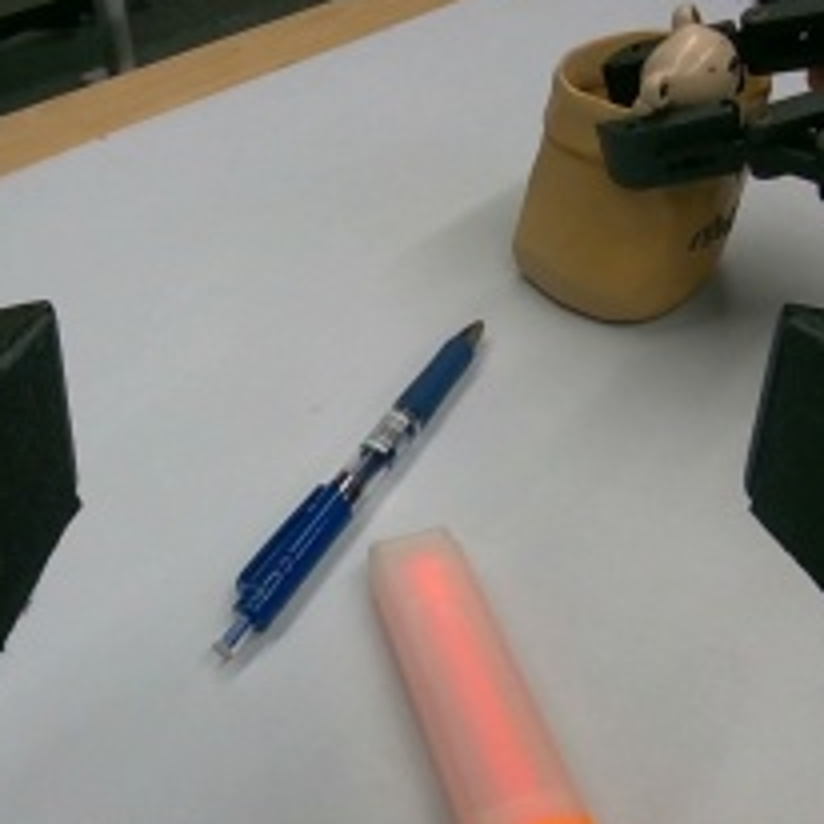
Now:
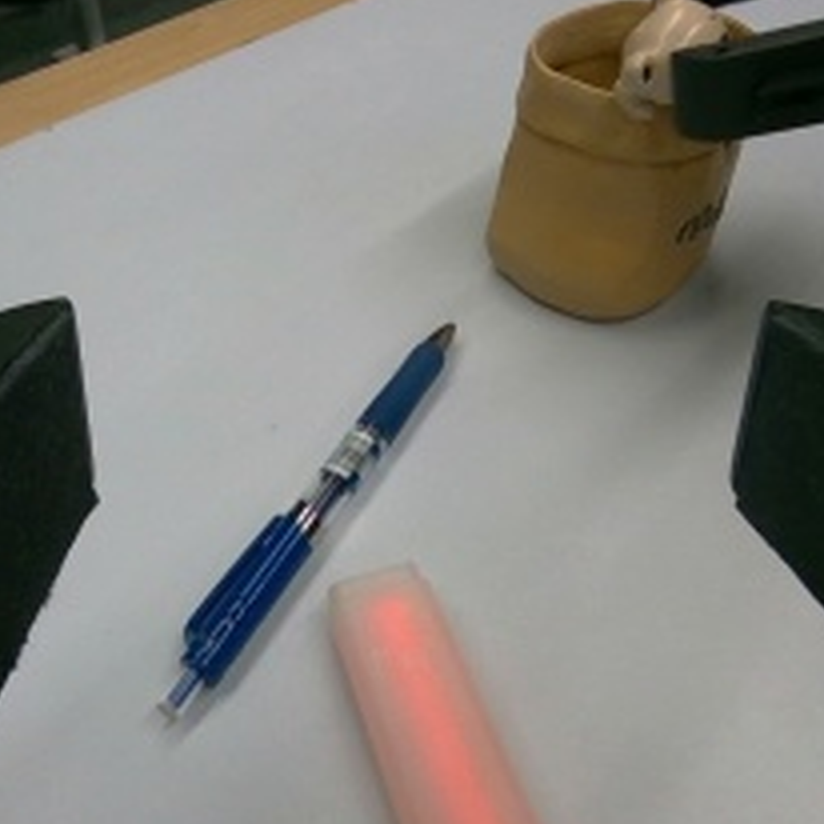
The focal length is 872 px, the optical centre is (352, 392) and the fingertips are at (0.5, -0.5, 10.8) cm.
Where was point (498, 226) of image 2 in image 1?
[524, 233]
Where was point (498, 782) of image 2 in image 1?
[524, 716]
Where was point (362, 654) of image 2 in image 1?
[399, 606]
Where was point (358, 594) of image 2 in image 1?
[395, 553]
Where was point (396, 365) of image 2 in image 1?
[429, 356]
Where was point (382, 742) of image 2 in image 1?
[418, 679]
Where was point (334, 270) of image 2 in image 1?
[369, 271]
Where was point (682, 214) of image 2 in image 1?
[694, 223]
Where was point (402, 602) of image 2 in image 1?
[436, 561]
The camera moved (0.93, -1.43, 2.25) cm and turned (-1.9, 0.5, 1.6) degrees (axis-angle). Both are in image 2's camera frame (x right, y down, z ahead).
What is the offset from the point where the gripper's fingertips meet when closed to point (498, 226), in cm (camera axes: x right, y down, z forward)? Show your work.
Same point in image 1: (524, 233)
Lens distortion: small
Without the rotation = (524, 233) rotated by (1.9, -0.5, -1.6) degrees = (512, 199)
Disparity in y = 199 - 226 = -27 px
Pixels from centre = 199 - 392 = -193 px
Depth = (focal length × move down - pixels from centre × move ahead) / disparity = (872 × (-1.43) - (-193) × 2.25) / (-27) = (-1246.96 - (-434.25)) / (-27) = -812.71 / (-27) = 30.1 cm
Right of the camera = (x - centre x) × depth / focal length = (498 - 352) × 30.1 / 872 = 5.0 cm
Down from the camera = (y - centre y) × depth / focal length = (226 - 392) × 30.1 / 872 = -5.7 cm
Offset = (right, down, depth) - fingertips = (5.0, -5.7, 30.1) - (0.5, -0.5, 10.8) = (4.5, -5.2, 19.3) cm
Would closing now pinch that exact spot? no
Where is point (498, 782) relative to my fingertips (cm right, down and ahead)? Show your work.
Same point in image 1: (524, 716)
Lens distortion: small
Without the rotation = (524, 716) rotated by (1.9, -0.5, -1.6) degrees = (523, 678)
Disparity in y = 678 - 782 = -104 px
Pixels from centre = 678 - 392 = 286 px
Depth = (focal length × move down - pixels from centre × move ahead) / disparity = (872 × (-1.43) - 286 × 2.25) / (-104) = (-1246.96 - 643.5) / (-104) = -1890.46 / (-104) = 18.2 cm
Right of the camera = (x - centre x) × depth / focal length = (498 - 352) × 18.2 / 872 = 3.0 cm
Down from the camera = (y - centre y) × depth / focal length = (782 - 392) × 18.2 / 872 = 8.1 cm
Offset = (right, down, depth) - fingertips = (3.0, 8.1, 18.2) - (0.5, -0.5, 10.8) = (2.5, 8.6, 7.4) cm
Would closing now pinch that exact spot? no
